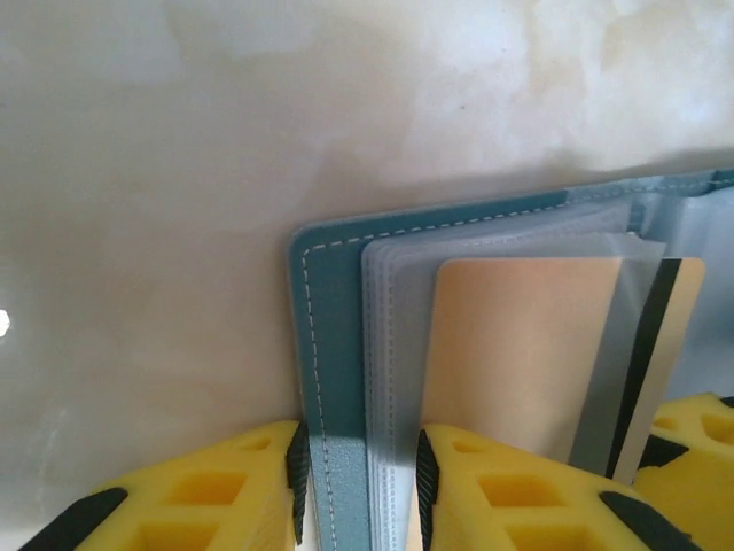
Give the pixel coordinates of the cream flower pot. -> I don't see any cream flower pot in this image.
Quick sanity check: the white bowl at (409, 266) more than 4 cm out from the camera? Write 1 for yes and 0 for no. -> There isn't a white bowl in this view.
For this image, determine the depth of the spot at (633, 288). A rough figure will do. Reply in plain English. -> Looks like 9 cm.
Ranking the spot at (217, 63) and the spot at (455, 397) by distance from the camera, which comes out farther? Reply in plain English. -> The more distant is the spot at (455, 397).
How far away from the viewer does the teal-blue folding card holder at (328, 344) sit? A rough figure will do. Reply in plain English. -> It's 8 cm away.
